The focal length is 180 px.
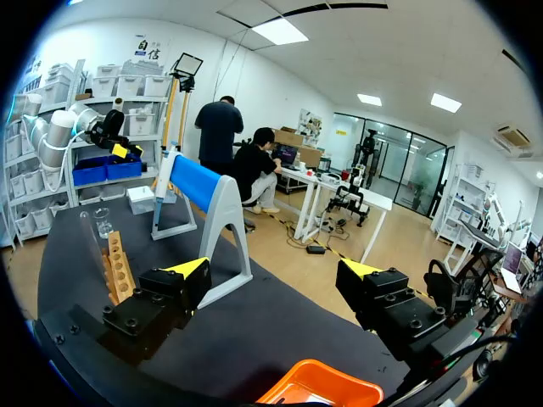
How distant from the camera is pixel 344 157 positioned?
5.459 m

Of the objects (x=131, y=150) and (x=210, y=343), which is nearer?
(x=210, y=343)

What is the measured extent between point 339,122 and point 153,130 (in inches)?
213.06

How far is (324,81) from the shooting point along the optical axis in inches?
135.55

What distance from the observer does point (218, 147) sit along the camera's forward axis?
75.43 inches

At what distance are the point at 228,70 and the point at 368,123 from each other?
4.410 meters

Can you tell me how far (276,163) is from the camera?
6.281 ft

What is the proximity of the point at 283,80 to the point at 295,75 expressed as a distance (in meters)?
0.452

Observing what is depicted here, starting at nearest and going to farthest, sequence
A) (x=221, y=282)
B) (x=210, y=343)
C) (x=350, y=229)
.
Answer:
(x=210, y=343), (x=221, y=282), (x=350, y=229)

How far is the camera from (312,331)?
0.952ft

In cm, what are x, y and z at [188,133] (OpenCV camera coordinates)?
(-125.5, -93.7, 228.1)

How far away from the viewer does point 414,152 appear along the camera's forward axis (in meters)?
3.948

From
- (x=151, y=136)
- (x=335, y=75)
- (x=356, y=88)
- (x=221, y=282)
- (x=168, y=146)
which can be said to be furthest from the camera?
(x=356, y=88)

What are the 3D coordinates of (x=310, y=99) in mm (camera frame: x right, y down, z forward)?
(950, -2585, 4152)

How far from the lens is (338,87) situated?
3591mm

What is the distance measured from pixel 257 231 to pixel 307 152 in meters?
1.996

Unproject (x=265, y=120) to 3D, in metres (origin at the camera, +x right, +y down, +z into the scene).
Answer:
(-0.194, -1.534, 3.344)

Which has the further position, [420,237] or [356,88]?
[356,88]

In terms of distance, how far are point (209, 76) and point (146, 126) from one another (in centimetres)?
134.9

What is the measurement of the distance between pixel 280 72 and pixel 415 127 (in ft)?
13.279

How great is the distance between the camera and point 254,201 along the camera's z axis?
1894mm

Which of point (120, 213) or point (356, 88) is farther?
point (356, 88)

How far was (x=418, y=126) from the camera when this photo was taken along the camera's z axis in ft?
11.904
